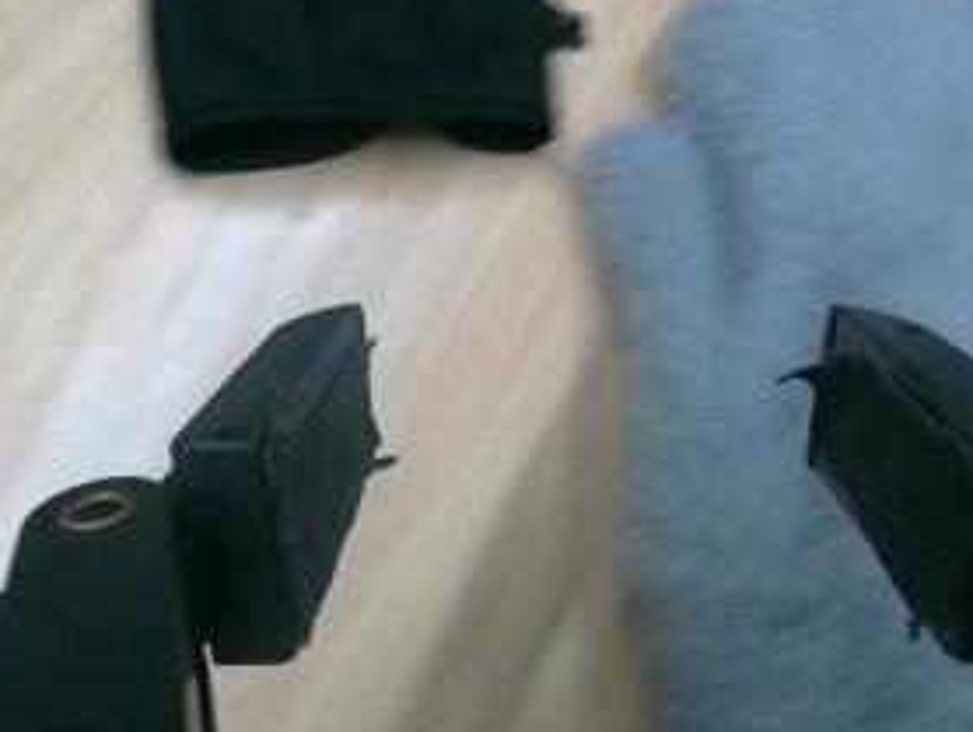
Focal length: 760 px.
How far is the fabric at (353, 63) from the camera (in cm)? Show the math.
Real size ~ 8.7 cm
Edge pixels: (159, 63), (544, 63)
Size in pixels = 544 - 159 = 385 px
Depth = focal length * real size / size in pixels = 760 * 8.7 / 385 = 17.2 cm
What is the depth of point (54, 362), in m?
0.15
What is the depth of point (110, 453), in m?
0.15
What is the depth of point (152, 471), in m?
0.15
